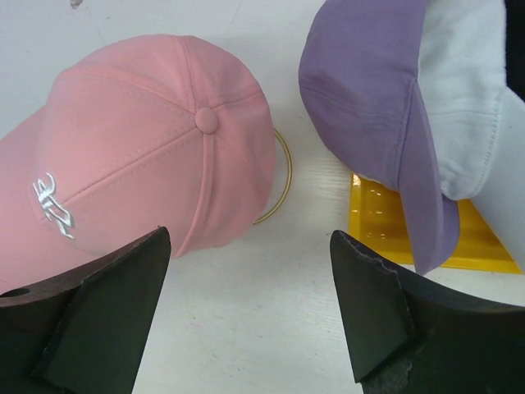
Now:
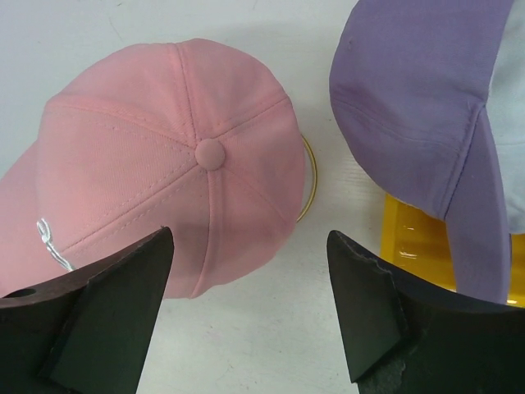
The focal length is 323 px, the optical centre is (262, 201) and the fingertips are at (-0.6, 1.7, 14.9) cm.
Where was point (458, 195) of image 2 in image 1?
[405, 159]
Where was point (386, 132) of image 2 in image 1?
[345, 110]
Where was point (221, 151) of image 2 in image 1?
[215, 119]
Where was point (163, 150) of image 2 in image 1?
[169, 113]
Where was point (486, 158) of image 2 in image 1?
[421, 122]
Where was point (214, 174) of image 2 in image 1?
[208, 138]
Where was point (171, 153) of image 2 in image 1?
[175, 116]
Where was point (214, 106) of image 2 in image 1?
[210, 84]
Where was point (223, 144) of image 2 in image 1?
[217, 115]
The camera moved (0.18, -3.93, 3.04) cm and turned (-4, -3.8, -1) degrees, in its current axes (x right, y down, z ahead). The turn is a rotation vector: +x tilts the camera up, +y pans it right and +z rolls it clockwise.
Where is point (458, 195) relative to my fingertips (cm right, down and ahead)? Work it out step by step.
In image 1: (405, 159)
Lens distortion: small
Without the rotation = (405, 159) rotated by (4, 3.8, 1) degrees = (434, 137)
Parallax in y = 137 - 195 = -58 px
Pixels from centre = 137 - 201 = -64 px
Depth = (focal length * move down - pixels from centre * move ahead) / parallax = (323 * (-3.93) - (-64) * 3.04) / (-58) = (-1269.39 - (-194.56)) / (-58) = -1074.83 / (-58) = 18.5 cm
Right of the camera: about 11.4 cm
Down from the camera: about -0.4 cm
Offset = (right, down, depth) - fingertips = (11.4, -0.4, 18.5) - (-0.6, 1.7, 14.9) = (12.0, -2.1, 3.6) cm
Between the fingers? no
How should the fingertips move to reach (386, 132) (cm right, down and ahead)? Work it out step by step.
In image 1: (345, 110)
Lens distortion: small
Without the rotation = (345, 110) rotated by (4, 3.8, 1) degrees = (372, 85)
Parallax in y = 85 - 132 = -47 px
Pixels from centre = 85 - 201 = -116 px
Depth = (focal length * move down - pixels from centre * move ahead) / parallax = (323 * (-3.93) - (-116) * 3.04) / (-47) = (-1269.39 - (-352.64)) / (-47) = -916.75 / (-47) = 19.5 cm
Right of the camera = (x - centre x) * depth / focal length = (386 - 262) * 19.5 / 323 = 7.5 cm
Down from the camera = (y - centre y) * depth / focal length = (132 - 201) * 19.5 / 323 = -4.2 cm
Offset = (right, down, depth) - fingertips = (7.5, -4.2, 19.5) - (-0.6, 1.7, 14.9) = (8.1, -5.9, 4.6) cm
Between the fingers? no
